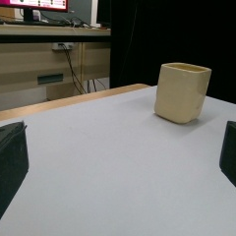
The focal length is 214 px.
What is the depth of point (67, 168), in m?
0.286
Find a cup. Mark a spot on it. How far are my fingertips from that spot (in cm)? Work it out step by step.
Where the fingertips would meet: at (118, 132), depth ≈ 11.4 cm
Cup: at (182, 91), depth ≈ 40.5 cm
Ahead = object depth − fingertip depth = 40.5 − 11.4 = 29.1 cm
Right of the fingertips ≈ 14.6 cm
Down from the fingertips ≈ -5.7 cm
Distance = √(ahead² + right² + down²) = √(29.1² + 14.6² + (-5.7)²) = 33.1 cm
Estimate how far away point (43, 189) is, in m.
0.249
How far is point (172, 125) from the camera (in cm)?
43.2
